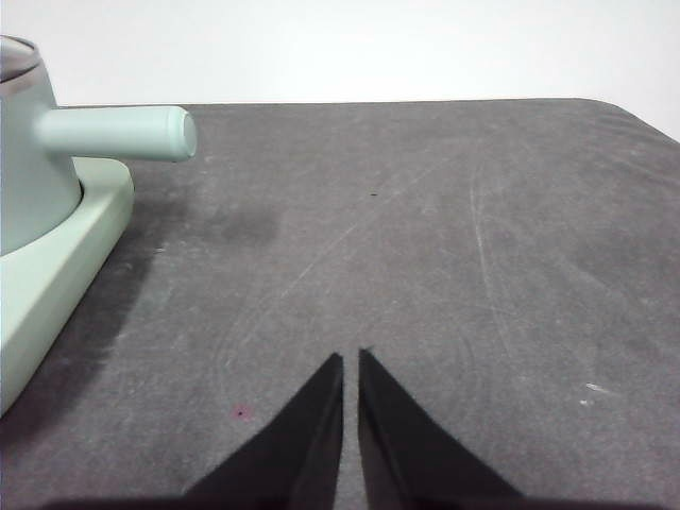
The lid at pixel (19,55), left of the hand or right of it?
left

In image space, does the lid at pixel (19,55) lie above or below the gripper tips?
above

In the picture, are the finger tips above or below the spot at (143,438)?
above

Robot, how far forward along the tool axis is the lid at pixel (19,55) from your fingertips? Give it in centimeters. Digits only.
19.1

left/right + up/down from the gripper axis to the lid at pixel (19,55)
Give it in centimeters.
left 18.8, up 7.9

